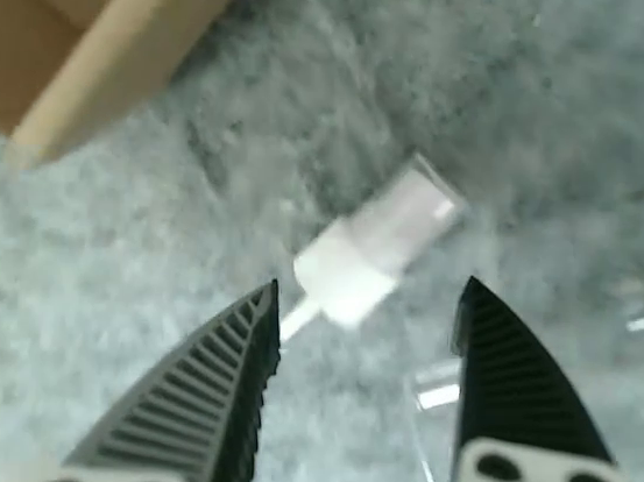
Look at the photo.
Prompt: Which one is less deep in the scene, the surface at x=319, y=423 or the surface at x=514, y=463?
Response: surface at x=514, y=463

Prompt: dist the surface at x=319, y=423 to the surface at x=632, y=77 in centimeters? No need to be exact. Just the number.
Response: 14

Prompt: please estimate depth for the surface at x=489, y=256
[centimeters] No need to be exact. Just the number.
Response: 15

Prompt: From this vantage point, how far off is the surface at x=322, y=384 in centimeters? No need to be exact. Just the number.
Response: 17

